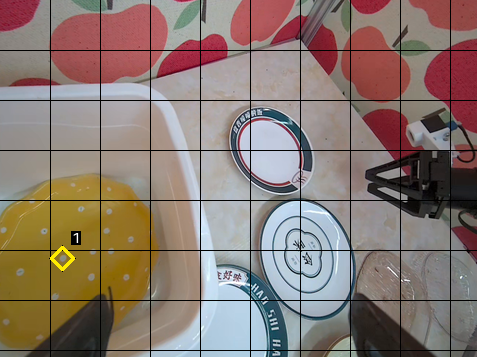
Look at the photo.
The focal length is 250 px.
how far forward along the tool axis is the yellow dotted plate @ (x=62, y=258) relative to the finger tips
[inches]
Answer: Still 6.5 inches.
